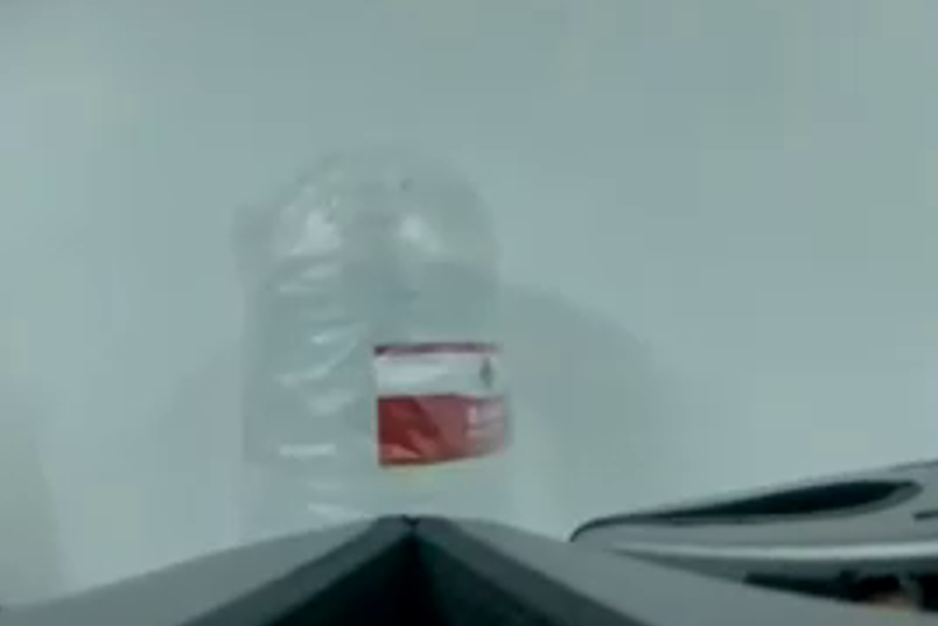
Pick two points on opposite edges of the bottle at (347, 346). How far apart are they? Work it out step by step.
Real size ≈ 22.8 cm
Edge pixels: (246, 346), (498, 346)
Size in the image = 498 - 246 = 252 px
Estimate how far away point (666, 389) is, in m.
0.615
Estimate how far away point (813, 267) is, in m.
0.602
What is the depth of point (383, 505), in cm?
39.7
